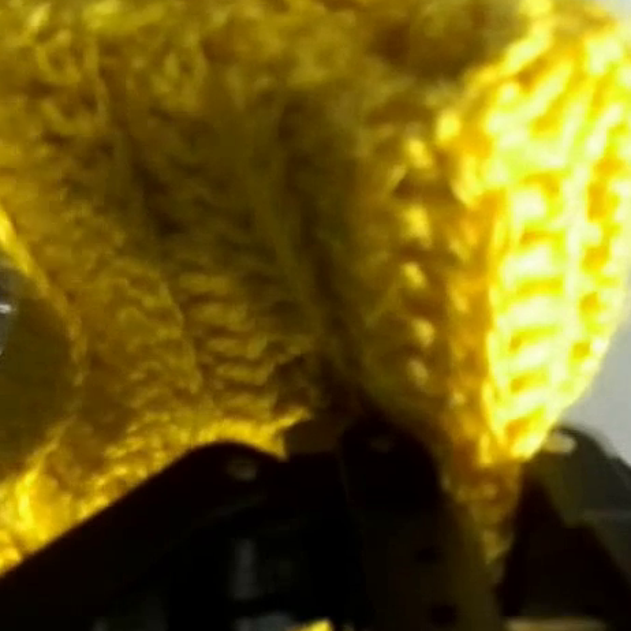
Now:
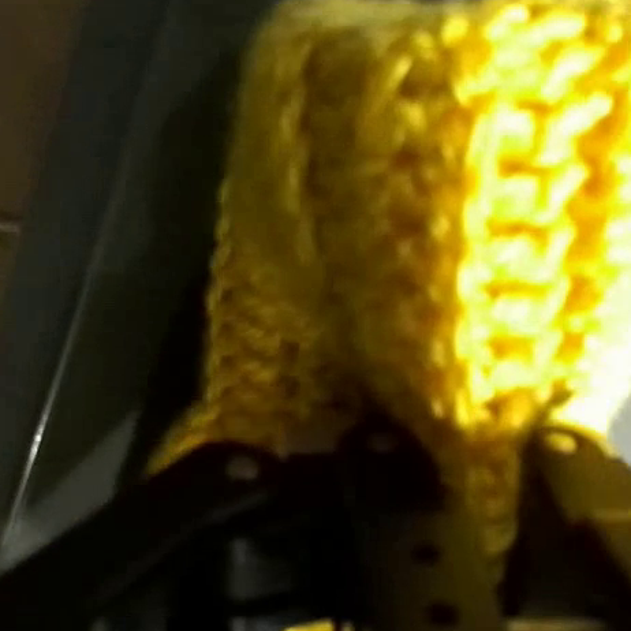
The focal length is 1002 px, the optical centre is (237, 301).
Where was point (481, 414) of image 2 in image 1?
moved
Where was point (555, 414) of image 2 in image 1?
moved
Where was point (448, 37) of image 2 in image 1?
moved
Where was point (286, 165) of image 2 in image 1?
moved
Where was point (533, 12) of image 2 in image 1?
moved
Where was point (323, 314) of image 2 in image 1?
moved
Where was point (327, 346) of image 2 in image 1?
moved
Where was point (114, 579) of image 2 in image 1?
on the gripper
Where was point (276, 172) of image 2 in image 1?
moved
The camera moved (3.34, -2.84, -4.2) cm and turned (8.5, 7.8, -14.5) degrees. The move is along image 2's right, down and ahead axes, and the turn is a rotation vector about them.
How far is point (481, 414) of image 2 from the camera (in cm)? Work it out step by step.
Same point in image 1: it moved, so can't triangulate
Depth: about 12.9 cm
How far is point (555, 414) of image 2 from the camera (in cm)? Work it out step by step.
Same point in image 1: it moved, so can't triangulate
Depth: about 13.2 cm
